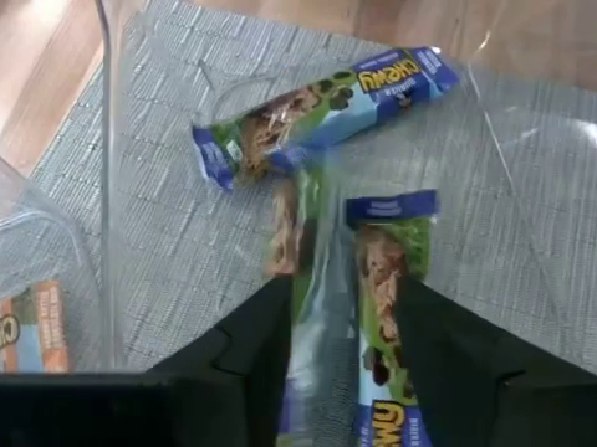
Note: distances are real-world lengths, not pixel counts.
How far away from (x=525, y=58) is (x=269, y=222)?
0.18 metres

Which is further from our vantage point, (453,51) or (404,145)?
(453,51)

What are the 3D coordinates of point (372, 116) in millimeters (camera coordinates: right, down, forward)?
(38, -55, 205)

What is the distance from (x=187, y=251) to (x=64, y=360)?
0.224 ft

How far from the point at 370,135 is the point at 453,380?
16.2 centimetres

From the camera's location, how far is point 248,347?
6.7 cm

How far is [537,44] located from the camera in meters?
0.23

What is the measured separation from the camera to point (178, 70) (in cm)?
24.0

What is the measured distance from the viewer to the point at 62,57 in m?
0.25

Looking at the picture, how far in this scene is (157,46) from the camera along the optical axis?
248 millimetres

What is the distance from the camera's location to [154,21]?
256 millimetres

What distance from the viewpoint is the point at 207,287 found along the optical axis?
19.0 centimetres

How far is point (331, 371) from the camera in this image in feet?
0.54

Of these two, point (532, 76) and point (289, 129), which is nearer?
point (289, 129)

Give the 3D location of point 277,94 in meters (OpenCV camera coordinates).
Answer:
(-0.011, -0.073, 0.229)

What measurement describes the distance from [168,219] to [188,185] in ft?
0.07

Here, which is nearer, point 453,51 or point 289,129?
point 289,129

